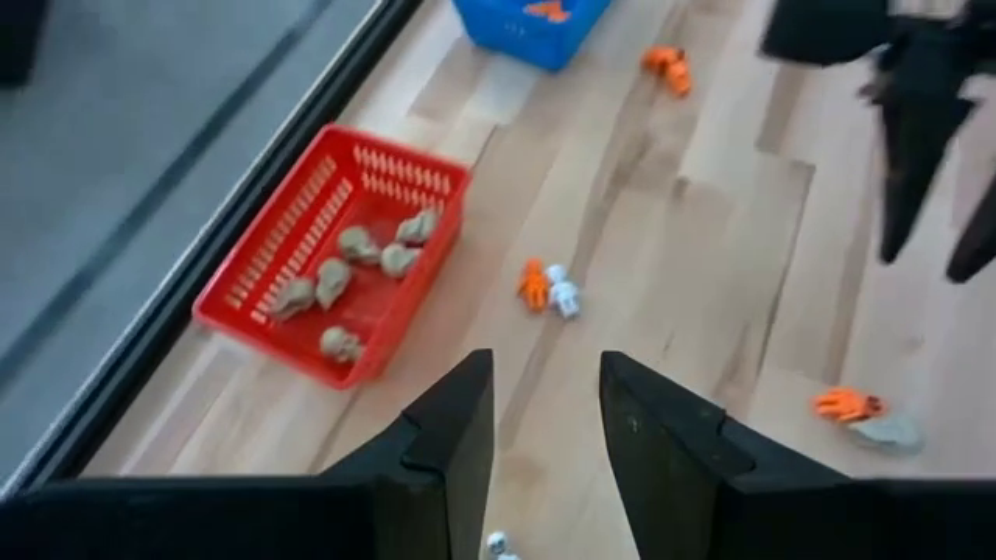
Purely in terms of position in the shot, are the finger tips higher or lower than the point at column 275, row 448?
higher
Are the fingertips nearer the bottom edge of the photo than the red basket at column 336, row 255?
yes
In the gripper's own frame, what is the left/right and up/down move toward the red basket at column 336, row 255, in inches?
left 5.1 in / down 1.9 in
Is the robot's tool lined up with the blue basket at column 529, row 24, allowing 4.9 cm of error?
no
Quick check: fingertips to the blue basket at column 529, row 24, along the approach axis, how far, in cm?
32.4 cm
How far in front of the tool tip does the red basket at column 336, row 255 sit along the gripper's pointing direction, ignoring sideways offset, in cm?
24.6 cm
